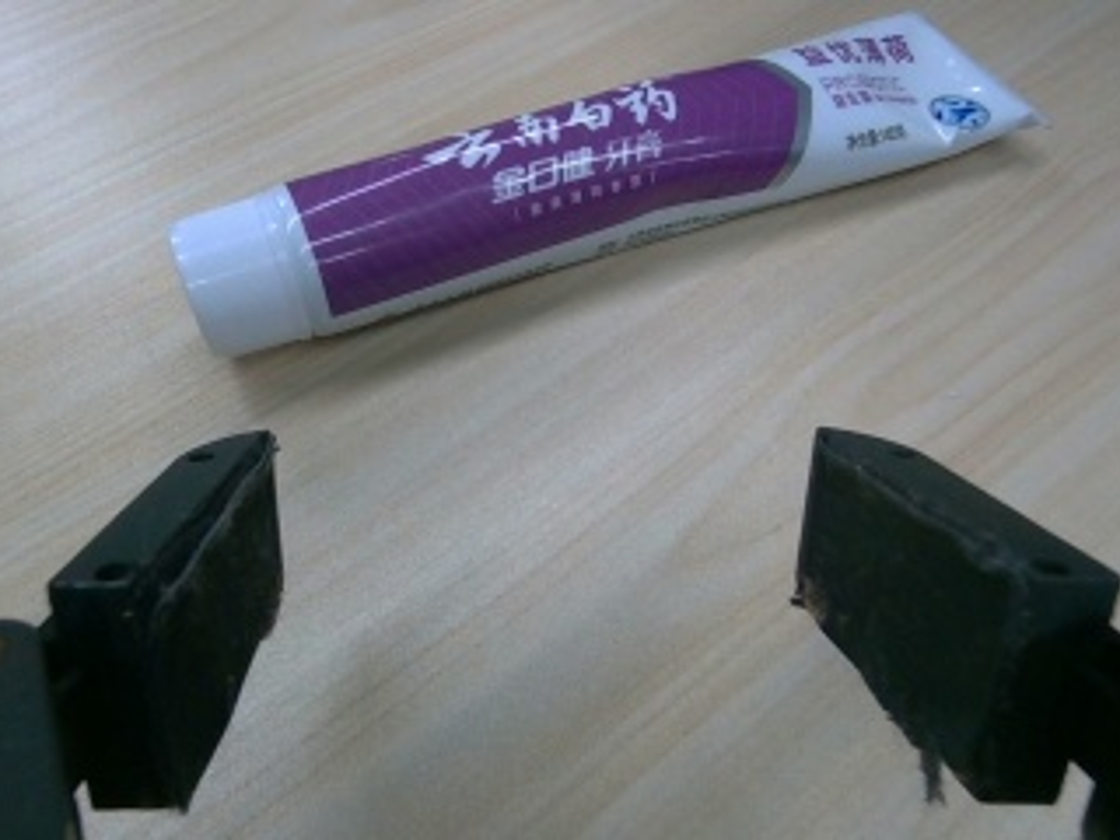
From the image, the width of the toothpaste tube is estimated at 0.030 metres.
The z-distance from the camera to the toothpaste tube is 0.151 metres.
